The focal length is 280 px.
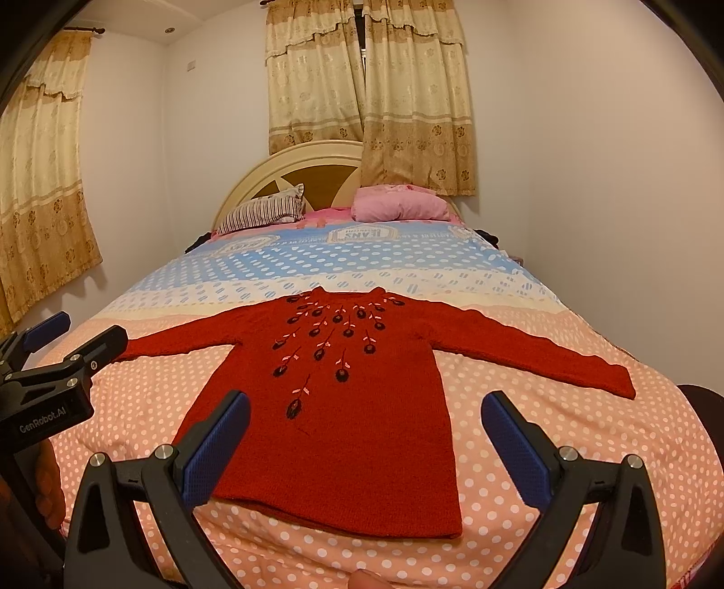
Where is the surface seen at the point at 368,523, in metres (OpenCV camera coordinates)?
(0.004, 0.200, 0.210)

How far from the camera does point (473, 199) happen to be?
1869 mm

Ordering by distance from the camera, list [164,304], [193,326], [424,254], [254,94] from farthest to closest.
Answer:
[254,94], [424,254], [164,304], [193,326]

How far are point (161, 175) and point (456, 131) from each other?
8.179ft

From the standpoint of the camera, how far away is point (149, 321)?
0.624 meters

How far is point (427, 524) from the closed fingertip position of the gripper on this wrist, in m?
0.188

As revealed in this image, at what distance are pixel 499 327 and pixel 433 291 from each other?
0.660 feet

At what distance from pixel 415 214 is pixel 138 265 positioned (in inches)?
83.07

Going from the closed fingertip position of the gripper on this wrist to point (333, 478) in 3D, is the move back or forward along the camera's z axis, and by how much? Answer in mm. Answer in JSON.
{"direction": "forward", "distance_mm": 127}

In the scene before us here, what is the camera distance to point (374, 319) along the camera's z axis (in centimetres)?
54.8

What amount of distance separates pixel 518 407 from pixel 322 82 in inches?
87.64

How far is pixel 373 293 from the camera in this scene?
0.651m

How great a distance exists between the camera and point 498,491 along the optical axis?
0.221 meters

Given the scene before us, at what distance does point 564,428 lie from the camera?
26.5cm

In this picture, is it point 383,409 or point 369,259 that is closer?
point 383,409

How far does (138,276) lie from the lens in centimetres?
168.3

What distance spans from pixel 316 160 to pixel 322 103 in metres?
0.467

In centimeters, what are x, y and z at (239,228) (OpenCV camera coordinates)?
(-84.7, -57.6, 169.9)

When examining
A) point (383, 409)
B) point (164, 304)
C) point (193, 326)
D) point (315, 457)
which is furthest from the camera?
point (164, 304)

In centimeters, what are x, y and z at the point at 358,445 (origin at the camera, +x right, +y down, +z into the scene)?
(-0.7, 14.9, 29.1)

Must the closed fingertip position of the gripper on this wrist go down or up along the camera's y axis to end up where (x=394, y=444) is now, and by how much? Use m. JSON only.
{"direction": "down", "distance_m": 0.110}

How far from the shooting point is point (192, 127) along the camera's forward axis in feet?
5.454

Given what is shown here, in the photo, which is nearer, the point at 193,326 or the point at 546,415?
the point at 546,415

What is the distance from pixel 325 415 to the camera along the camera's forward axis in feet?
1.090

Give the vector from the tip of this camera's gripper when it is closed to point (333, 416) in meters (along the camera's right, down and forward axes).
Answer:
(-0.040, 0.091, 0.201)

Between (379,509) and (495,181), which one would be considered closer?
(379,509)

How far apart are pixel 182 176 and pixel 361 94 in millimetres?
1655
